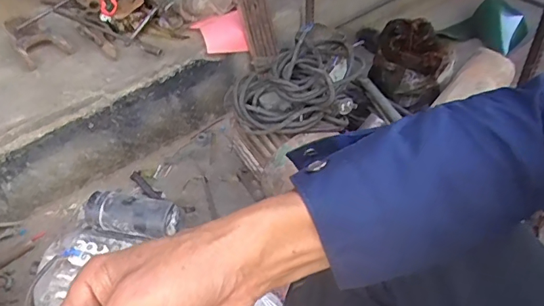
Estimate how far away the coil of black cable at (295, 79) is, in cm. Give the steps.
Edges: (226, 98), (352, 98)
True size ≈ 21.4 cm
Size in the image = 352 − 226 = 126 px
Focal length ≈ 480 px
Distance from the camera = focal length × true size / size in the image = 480 × 21.4 / 126 = 81.5 cm
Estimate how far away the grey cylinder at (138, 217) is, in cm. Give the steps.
Edges: (83, 208), (182, 223)
True size ≈ 14.5 cm
Size in the image = √((182 − 83)² + (223 − 208)²) = 100 px
Distance from the camera = focal length × true size / size in the image = 480 × 14.5 / 100 = 69.6 cm
